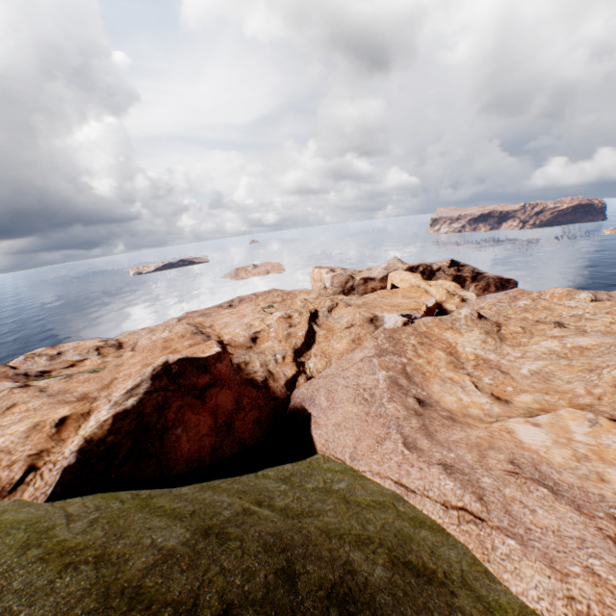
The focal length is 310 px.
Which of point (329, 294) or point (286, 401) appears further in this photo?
point (329, 294)

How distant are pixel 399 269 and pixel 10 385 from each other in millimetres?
72762

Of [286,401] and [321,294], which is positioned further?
[321,294]

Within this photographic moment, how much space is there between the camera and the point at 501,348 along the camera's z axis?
32594mm

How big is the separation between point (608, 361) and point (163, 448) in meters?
33.2

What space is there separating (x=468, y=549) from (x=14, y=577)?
16.1 meters

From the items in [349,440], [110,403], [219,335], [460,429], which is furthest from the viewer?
[219,335]

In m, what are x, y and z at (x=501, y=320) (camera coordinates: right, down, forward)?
(24.97, 1.67, 39.66)

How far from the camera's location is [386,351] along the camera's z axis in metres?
31.1

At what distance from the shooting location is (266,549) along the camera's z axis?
10.6m

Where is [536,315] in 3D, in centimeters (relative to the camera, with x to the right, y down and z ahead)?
(3034, 96, 4088)

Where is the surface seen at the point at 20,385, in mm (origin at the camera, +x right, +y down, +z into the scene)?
(-19851, 5354, 21281)

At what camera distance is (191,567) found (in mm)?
8789

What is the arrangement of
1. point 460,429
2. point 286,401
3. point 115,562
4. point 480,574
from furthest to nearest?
point 286,401
point 460,429
point 480,574
point 115,562

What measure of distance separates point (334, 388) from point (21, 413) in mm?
22504

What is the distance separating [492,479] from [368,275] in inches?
2538

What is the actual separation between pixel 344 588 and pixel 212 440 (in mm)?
12785

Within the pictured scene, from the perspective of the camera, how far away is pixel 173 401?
1909 centimetres

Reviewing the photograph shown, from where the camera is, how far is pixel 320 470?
65.7ft

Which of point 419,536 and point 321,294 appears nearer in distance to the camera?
point 419,536

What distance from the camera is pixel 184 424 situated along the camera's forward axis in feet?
61.0

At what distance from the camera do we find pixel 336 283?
73812 mm

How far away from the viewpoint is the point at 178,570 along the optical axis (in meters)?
8.56
